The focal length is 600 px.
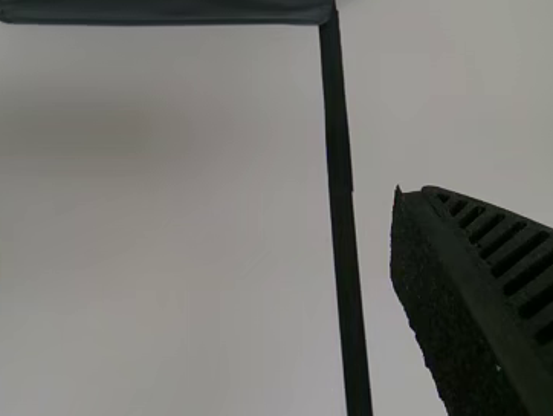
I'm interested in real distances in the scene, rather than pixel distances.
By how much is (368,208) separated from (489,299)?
391 millimetres

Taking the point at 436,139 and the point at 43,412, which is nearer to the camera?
the point at 43,412

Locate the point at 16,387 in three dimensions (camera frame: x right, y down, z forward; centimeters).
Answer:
(-17.5, 12.0, 39.9)

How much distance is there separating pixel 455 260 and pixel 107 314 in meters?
0.37

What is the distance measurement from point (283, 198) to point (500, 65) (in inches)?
9.39

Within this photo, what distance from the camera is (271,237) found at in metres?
0.46

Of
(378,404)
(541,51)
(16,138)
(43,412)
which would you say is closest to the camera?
(43,412)

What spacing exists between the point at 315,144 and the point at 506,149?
16.0 centimetres

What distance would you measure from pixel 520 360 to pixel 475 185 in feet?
1.44

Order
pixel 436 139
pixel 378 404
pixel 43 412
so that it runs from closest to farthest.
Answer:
1. pixel 43 412
2. pixel 378 404
3. pixel 436 139

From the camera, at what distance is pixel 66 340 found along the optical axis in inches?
16.28

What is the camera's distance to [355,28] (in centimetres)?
53.8

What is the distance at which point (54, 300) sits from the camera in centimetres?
42.2

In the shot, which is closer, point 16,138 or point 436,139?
point 16,138

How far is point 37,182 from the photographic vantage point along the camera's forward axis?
1.485 ft

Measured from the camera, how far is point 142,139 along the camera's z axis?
475 millimetres

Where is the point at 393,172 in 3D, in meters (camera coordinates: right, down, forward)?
(0.093, -0.029, 0.489)

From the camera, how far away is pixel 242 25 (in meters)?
0.53

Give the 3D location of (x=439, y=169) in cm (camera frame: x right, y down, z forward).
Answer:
(13.1, -3.2, 49.5)

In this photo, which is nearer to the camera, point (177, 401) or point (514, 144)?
point (177, 401)

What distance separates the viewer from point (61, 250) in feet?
1.43

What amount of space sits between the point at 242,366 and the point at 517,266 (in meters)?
0.35

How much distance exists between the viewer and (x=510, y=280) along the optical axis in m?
0.09
